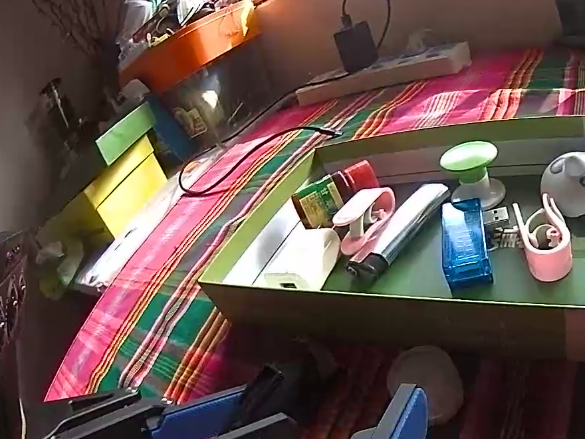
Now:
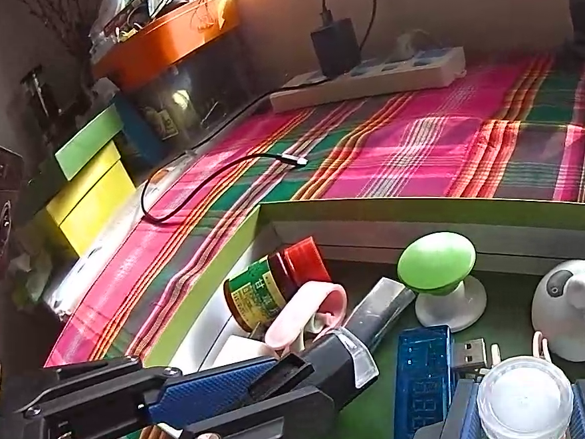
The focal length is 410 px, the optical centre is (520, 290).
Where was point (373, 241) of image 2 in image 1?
[407, 169]
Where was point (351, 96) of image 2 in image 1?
[372, 87]
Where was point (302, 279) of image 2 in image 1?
[358, 188]
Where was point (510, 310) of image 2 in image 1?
[524, 196]
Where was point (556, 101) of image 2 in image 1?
[549, 76]
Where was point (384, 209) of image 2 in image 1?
[421, 139]
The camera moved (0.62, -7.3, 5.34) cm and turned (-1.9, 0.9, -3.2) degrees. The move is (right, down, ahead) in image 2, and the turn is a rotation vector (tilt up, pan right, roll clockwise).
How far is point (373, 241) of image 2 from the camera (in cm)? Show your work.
Same point in image 1: (407, 169)
Lens distortion: too large to triangulate
Depth by eye ≈ 21.3 cm
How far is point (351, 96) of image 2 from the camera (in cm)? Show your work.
Same point in image 1: (372, 87)
Lens distortion: too large to triangulate
Depth by eye ≈ 40.7 cm
